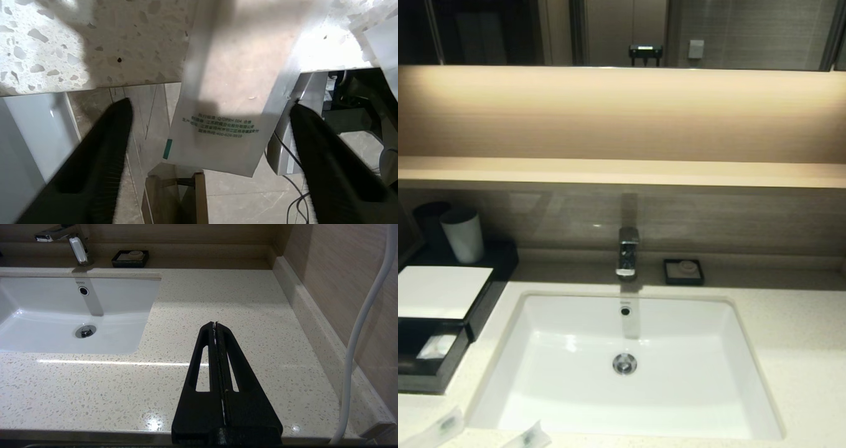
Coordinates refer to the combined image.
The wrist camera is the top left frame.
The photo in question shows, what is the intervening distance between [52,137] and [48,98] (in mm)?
59

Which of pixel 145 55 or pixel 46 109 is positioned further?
pixel 46 109

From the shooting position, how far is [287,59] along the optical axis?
0.096m

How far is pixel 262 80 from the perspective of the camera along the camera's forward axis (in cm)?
10.0

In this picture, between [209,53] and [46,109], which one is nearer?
[209,53]

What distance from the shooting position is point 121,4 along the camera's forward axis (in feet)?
0.279

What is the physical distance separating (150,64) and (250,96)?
0.037 metres

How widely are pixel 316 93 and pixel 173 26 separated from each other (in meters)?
0.844

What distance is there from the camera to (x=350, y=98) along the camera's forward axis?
89.9cm

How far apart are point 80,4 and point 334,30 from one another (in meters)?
0.078

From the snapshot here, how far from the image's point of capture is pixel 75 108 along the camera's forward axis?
39.8cm

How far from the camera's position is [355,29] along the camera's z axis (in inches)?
3.60

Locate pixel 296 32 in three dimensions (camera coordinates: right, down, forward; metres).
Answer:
(0.031, -0.025, 0.091)

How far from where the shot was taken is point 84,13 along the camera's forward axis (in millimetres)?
86

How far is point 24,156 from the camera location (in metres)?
0.395

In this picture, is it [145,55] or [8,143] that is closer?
[145,55]

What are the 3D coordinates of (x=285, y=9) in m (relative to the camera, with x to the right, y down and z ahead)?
(0.026, -0.031, 0.088)

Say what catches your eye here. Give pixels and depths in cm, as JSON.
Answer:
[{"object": "overhanging packet", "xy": [232, 94], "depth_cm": 10.2}]
